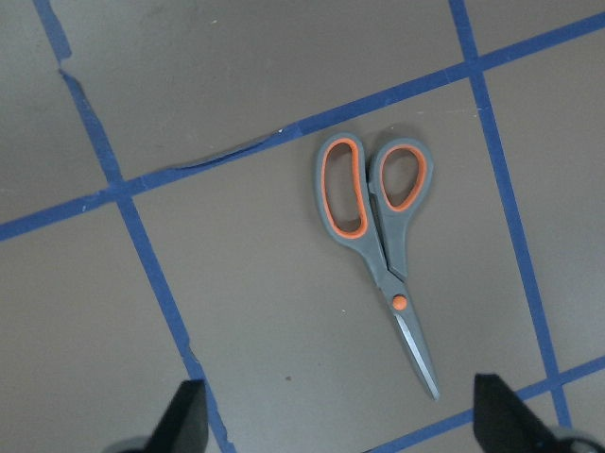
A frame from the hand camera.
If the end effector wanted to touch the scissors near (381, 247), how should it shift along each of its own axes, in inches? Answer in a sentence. Measured from the fingertips in the gripper frame, the scissors near (381, 247) lies 1.5 in right, 1.2 in up and 5.2 in forward.
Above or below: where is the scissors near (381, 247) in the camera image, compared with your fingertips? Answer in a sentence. In the camera image, the scissors near (381, 247) is above the fingertips.
